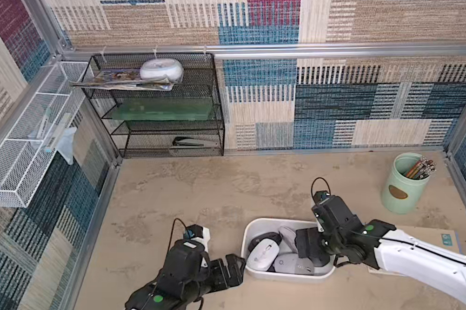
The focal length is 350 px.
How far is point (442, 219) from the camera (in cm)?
105.4
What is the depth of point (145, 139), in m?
1.208
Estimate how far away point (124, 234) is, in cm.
102.6
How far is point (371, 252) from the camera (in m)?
0.612
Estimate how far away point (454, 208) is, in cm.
107.3
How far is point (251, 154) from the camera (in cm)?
126.3
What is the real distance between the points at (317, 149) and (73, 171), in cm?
78.6
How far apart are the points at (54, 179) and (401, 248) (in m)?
0.873
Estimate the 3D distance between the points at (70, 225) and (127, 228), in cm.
15.1
